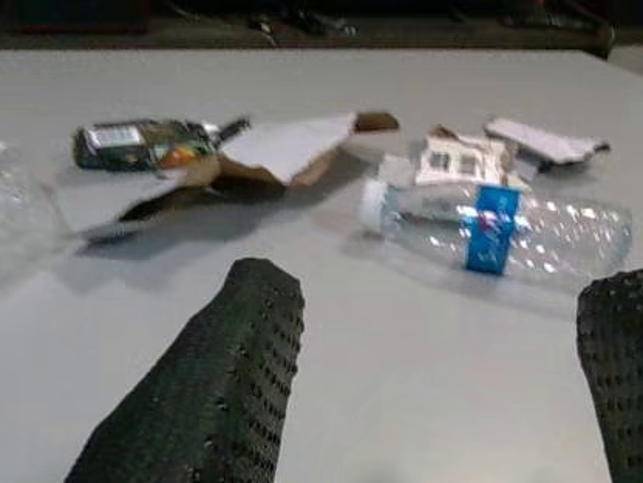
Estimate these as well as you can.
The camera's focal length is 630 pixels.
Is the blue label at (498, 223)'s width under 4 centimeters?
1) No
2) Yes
2
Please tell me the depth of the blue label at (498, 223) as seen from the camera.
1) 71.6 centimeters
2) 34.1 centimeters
2
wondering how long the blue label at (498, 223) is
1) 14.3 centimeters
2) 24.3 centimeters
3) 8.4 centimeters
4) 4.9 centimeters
4
